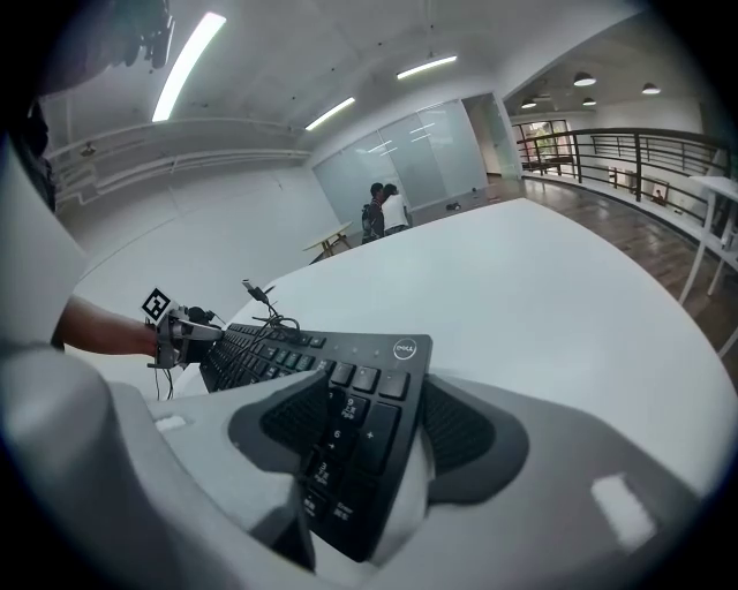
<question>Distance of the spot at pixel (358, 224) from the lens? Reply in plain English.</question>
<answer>The spot at pixel (358, 224) is at a depth of 4.71 m.</answer>
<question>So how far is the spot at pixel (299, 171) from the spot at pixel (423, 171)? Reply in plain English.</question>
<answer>From the spot at pixel (299, 171) to the spot at pixel (423, 171) it is 3.10 m.</answer>
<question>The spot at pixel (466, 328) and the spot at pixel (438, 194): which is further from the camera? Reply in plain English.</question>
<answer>Of the spot at pixel (466, 328) and the spot at pixel (438, 194), the camera is farther from the spot at pixel (438, 194).</answer>
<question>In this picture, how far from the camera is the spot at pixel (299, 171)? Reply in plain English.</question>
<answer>The spot at pixel (299, 171) lies at roughly 3.71 m from the camera.</answer>
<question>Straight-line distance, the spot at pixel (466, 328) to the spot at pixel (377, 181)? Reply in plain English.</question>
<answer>The vector from the spot at pixel (466, 328) to the spot at pixel (377, 181) has a length of 4.75 m.</answer>
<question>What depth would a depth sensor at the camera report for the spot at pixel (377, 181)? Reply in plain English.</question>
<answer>Looking through the camera, the spot at pixel (377, 181) is about 3.93 m away.</answer>
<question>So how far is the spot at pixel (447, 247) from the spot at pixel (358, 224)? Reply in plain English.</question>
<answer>Taking depth into account, the spot at pixel (447, 247) and the spot at pixel (358, 224) are 4.89 m apart.</answer>
